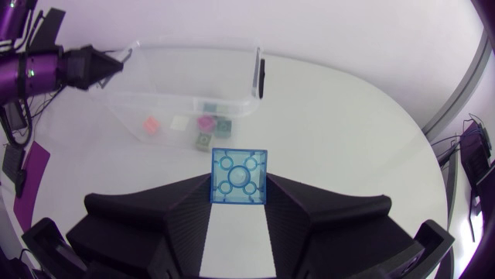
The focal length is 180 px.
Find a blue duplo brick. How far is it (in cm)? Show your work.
Position in the image: (239, 177)
Endpoints: (237, 204), (239, 149)
Size in the image = √((239 - 237)² + (204 - 149)²) = 55 px
Real size ≈ 3.1 cm
Distance = focal length × real size / size in the image = 180 × 3.1 / 55 = 10.1 cm
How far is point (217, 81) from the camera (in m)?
0.38
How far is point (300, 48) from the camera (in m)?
0.55
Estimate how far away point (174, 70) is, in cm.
36.3
